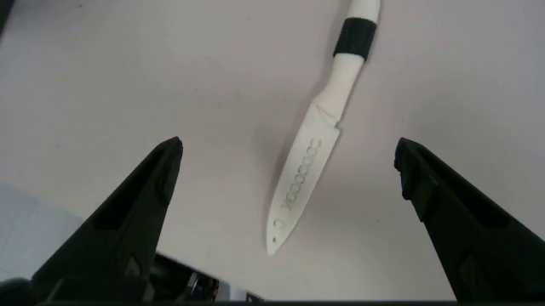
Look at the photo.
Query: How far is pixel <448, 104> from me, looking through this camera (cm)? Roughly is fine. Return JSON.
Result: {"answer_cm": 19}
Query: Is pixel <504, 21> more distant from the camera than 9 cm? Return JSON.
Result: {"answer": true}
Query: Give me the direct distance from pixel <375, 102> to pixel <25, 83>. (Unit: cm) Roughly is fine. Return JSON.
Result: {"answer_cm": 26}
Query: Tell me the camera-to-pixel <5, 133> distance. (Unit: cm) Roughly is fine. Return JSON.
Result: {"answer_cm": 21}
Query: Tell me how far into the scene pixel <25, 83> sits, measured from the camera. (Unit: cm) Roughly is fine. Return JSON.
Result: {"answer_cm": 21}
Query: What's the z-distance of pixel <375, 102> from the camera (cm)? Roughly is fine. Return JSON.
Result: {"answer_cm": 19}
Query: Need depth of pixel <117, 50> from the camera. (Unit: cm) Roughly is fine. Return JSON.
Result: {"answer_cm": 20}
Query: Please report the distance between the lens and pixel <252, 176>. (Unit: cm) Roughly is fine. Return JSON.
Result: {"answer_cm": 20}
